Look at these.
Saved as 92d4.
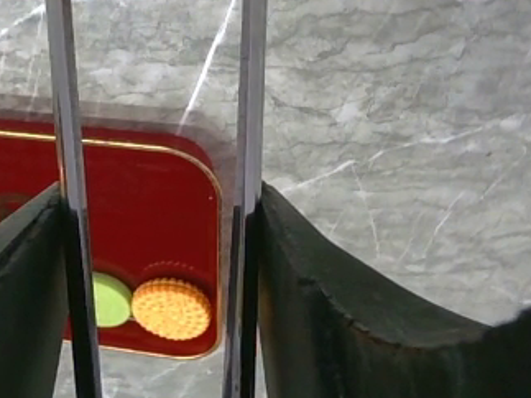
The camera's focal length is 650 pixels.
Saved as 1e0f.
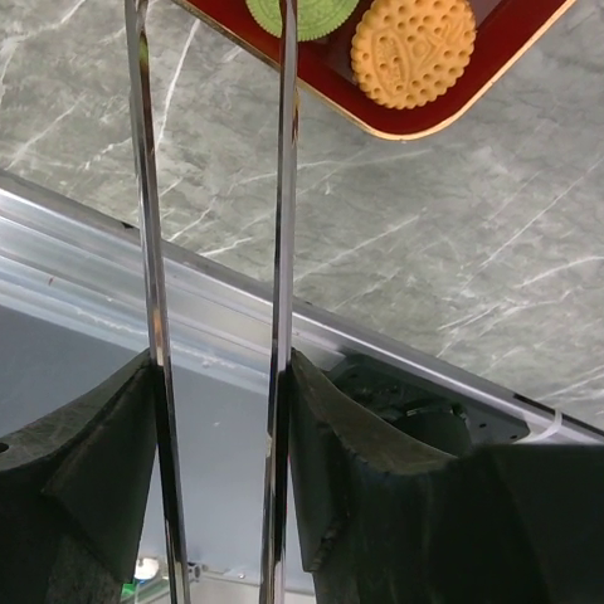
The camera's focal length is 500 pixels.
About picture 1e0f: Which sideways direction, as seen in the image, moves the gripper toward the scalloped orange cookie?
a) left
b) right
b
